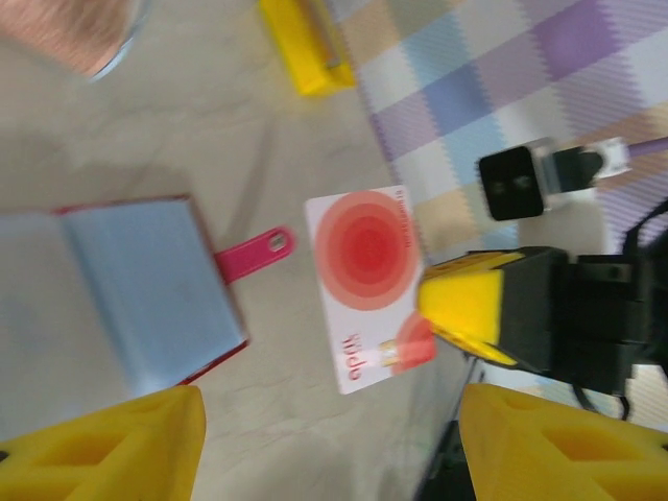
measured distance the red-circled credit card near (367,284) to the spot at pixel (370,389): 9 inches.
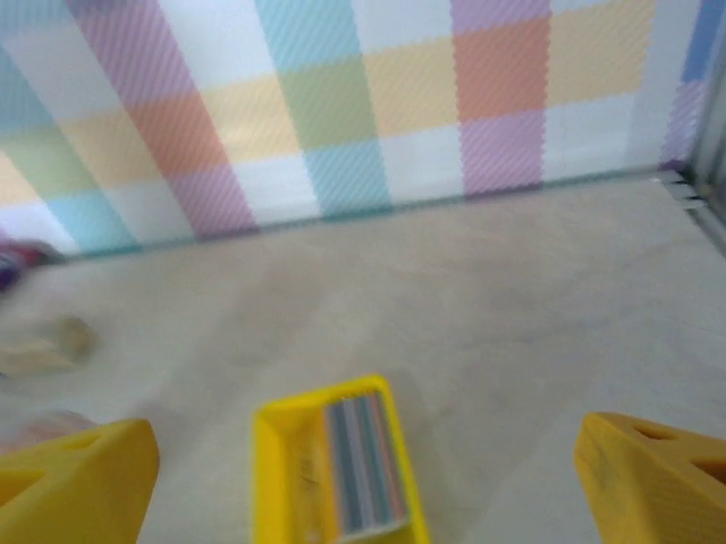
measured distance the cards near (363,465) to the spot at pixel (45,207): 21 inches.
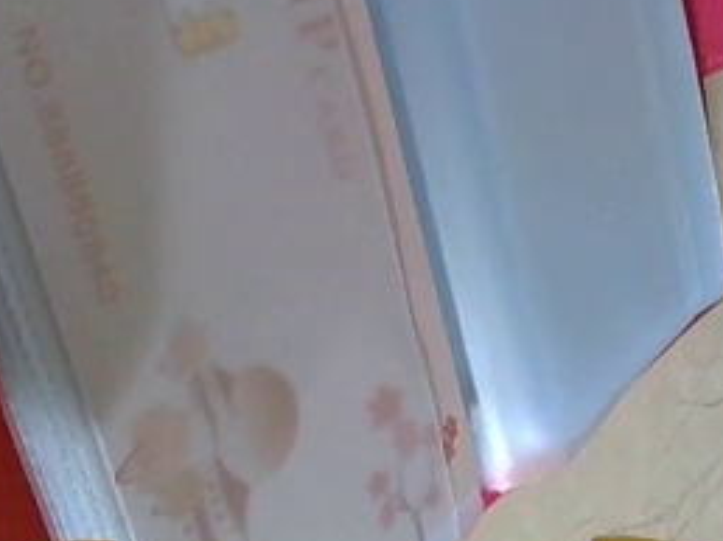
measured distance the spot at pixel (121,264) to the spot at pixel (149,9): 1 inch.
